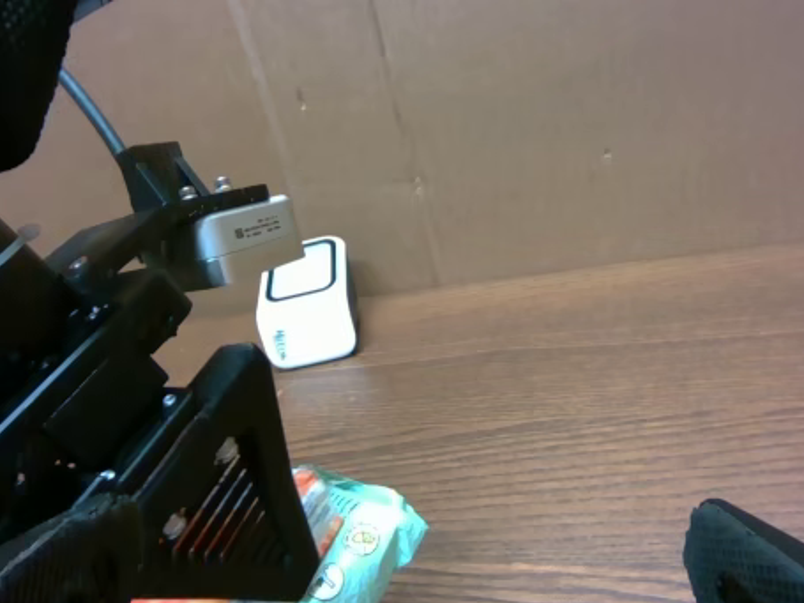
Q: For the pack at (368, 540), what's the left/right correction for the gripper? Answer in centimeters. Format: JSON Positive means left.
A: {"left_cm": 1.6}
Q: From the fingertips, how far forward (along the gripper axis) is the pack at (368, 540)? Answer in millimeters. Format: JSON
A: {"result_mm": 74}
